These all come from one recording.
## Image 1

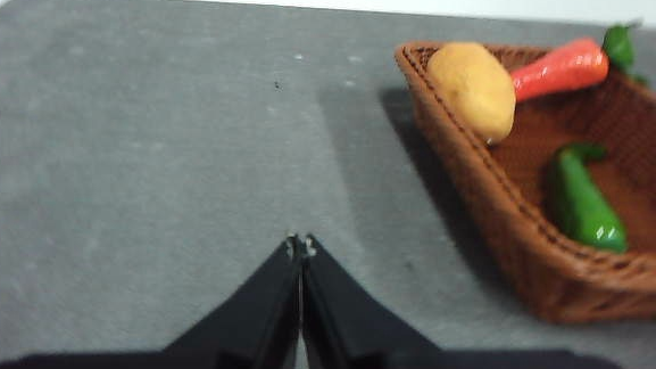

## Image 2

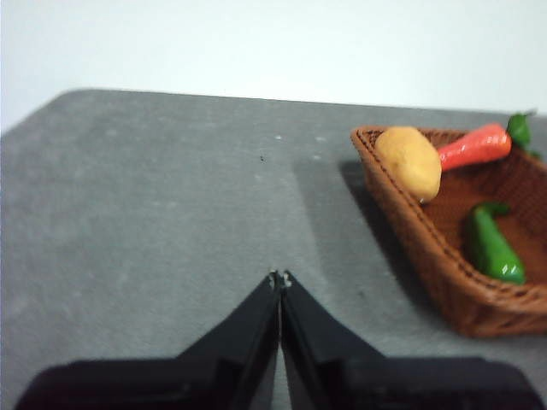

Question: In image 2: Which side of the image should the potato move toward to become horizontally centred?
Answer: left

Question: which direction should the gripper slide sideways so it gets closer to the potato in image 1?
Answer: right

